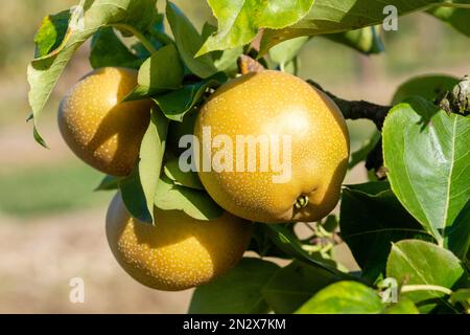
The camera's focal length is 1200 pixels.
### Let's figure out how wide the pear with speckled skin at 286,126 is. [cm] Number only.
7.9

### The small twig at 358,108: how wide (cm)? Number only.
1.0

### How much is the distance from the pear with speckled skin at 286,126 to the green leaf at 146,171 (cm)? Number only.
7.5

